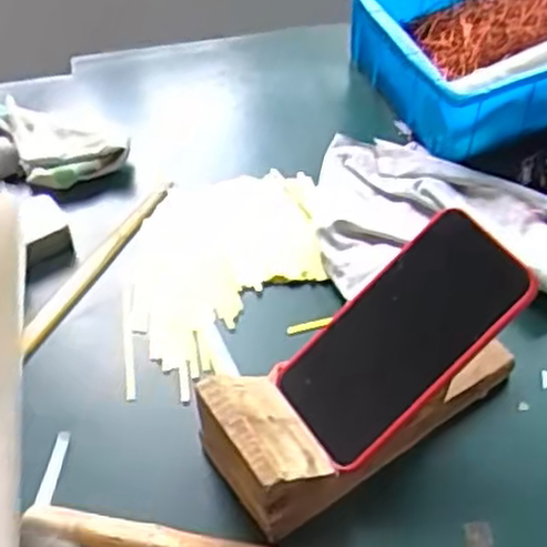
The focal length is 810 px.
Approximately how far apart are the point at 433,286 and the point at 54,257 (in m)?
0.305

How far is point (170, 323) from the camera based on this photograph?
58.8 cm

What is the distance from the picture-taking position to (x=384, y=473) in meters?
0.509

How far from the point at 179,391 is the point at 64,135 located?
25.1 centimetres

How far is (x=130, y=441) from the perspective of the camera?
52.7 centimetres

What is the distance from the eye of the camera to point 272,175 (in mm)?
674

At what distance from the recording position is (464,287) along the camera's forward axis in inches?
19.06

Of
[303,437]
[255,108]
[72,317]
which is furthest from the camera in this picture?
[255,108]

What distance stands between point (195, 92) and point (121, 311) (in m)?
0.253

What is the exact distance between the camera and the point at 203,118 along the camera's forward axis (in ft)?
2.397

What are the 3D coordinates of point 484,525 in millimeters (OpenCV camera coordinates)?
(127, 151, 487)

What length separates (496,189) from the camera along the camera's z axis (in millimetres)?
656

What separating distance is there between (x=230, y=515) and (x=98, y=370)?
0.461ft

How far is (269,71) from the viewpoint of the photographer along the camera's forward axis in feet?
2.570

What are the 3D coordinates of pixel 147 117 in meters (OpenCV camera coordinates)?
(-0.116, -0.144, 0.752)

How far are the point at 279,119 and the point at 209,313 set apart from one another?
0.219 meters

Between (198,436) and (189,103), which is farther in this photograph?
(189,103)

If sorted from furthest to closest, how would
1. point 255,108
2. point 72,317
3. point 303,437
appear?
point 255,108, point 72,317, point 303,437

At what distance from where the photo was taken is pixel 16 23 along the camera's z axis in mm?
1579

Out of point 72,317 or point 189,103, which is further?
point 189,103

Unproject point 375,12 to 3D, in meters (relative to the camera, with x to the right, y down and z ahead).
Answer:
(0.091, -0.233, 0.712)

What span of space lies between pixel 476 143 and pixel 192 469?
1.213 ft
